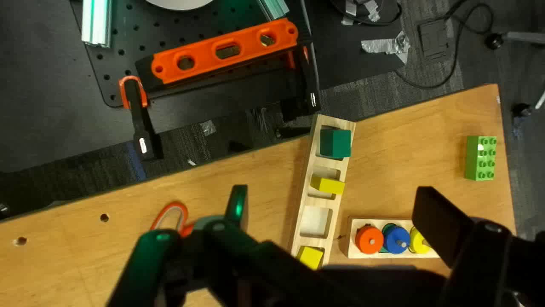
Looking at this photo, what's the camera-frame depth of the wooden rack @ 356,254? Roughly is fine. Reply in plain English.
Approximately 0.41 m.
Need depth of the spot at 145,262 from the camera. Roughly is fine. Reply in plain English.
Maybe 0.09 m.
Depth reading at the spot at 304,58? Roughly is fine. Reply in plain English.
It's 0.44 m away.
